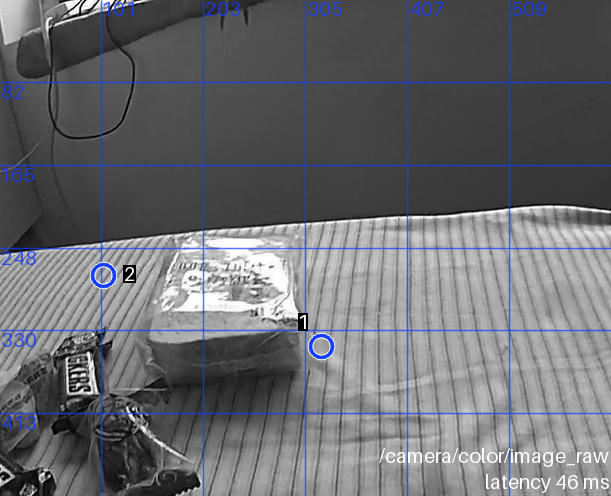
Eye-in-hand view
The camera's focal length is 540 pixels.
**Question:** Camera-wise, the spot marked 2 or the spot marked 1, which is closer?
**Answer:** the spot marked 1

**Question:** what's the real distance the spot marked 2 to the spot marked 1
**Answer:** approximately 20 centimeters

